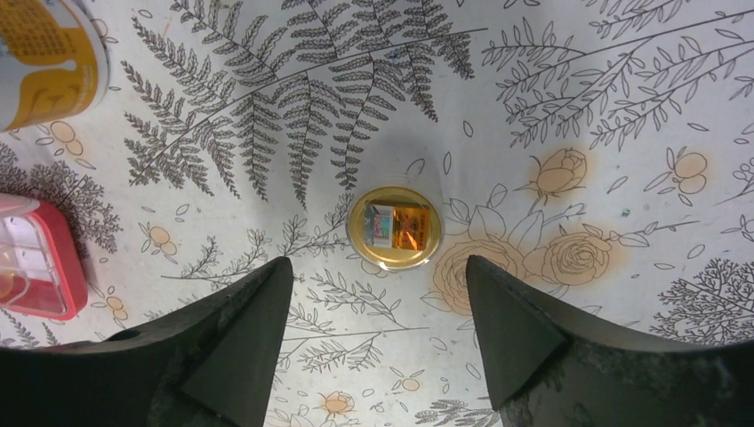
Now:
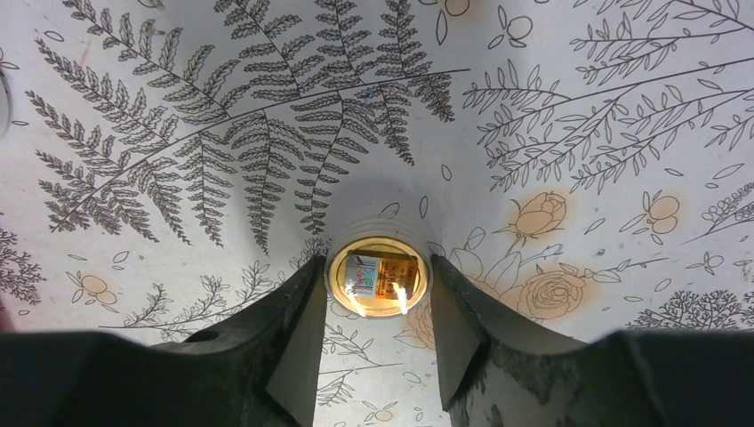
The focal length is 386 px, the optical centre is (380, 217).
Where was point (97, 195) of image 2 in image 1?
[167, 151]
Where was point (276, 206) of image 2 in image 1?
[315, 162]
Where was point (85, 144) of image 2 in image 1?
[161, 106]
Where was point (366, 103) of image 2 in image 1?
[394, 63]
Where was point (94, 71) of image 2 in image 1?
[173, 42]
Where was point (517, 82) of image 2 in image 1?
[532, 39]
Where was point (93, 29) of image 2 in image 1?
[174, 6]
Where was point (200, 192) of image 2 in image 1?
[250, 148]
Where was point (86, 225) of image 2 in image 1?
[157, 179]
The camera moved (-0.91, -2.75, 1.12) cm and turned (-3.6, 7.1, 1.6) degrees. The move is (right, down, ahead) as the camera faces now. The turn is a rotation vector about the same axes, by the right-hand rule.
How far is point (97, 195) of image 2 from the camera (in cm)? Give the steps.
In image 1: (167, 151)
Lens distortion: small
Corrected for the turn = (167, 151) rotated by (3.6, -7.1, -1.6) degrees = (94, 126)
Parallax in y = 126 - 195 = -69 px
Pixels from centre = 126 - 217 = -91 px
Depth = (focal length × move down - pixels from centre × move ahead) / parallax = (386 × (-2.75) - (-91) × 1.12) / (-69) = (-1061.5 - (-101.92)) / (-69) = -959.58 / (-69) = 13.9 cm
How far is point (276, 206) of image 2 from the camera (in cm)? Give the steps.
In image 1: (315, 162)
Lens distortion: small
Corrected for the turn = (315, 162) rotated by (3.6, -7.1, -1.6) degrees = (262, 138)
Parallax in y = 138 - 206 = -68 px
Pixels from centre = 138 - 217 = -79 px
Depth = (focal length × move down - pixels from centre × move ahead) / parallax = (386 × (-2.75) - (-79) × 1.12) / (-68) = (-1061.5 - (-88.48)) / (-68) = -973.02 / (-68) = 14.3 cm
